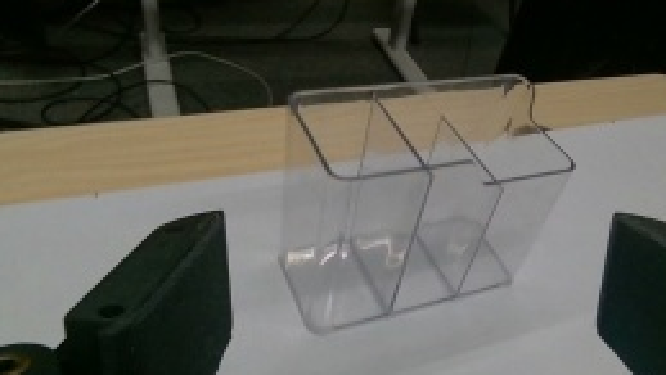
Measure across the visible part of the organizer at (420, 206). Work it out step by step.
Real size ≈ 11.3 cm
Edges: (418, 84), (434, 302)
Size in the image = √((434 − 418)² + (302 − 84)²) = 219 px
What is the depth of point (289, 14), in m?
2.008
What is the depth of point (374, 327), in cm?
29.0
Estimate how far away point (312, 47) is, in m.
1.857
